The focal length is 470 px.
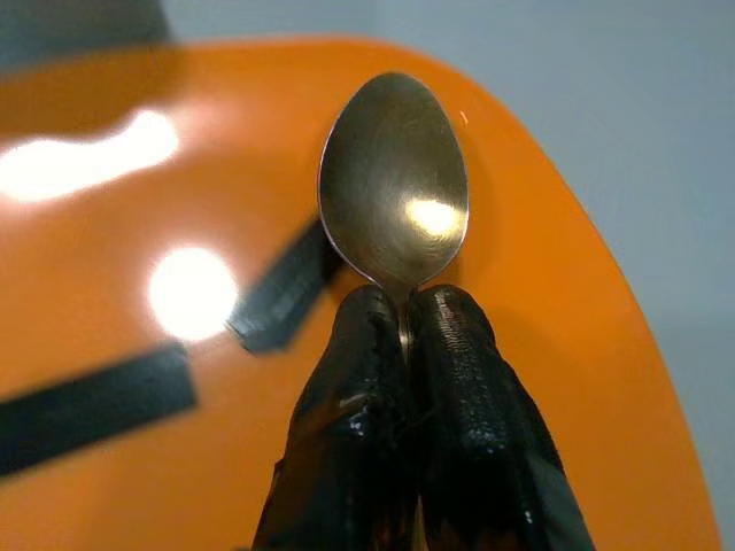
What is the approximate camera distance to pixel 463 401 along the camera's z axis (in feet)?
0.211

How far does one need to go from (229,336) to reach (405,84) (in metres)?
0.080

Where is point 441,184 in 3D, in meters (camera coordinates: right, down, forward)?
(0.020, -0.022, 0.120)

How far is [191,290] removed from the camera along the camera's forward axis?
11.1 centimetres

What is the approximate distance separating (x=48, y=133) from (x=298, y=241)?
6.7 cm

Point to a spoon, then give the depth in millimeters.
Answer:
(395, 177), 117 millimeters

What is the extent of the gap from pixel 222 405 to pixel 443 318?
5.5 centimetres

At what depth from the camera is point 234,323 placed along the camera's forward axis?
0.111 metres

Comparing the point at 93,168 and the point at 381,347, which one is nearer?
the point at 381,347

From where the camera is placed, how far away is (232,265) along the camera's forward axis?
0.381ft

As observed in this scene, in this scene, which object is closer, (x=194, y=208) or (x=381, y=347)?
(x=381, y=347)

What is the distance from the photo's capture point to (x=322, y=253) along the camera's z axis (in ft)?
0.413

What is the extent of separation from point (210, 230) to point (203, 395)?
41 millimetres

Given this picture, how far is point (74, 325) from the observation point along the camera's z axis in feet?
0.341

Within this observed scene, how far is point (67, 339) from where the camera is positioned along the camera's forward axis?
0.337ft

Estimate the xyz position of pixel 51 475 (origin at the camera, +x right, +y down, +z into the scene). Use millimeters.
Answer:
(-63, 42, 93)

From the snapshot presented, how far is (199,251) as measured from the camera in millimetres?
115
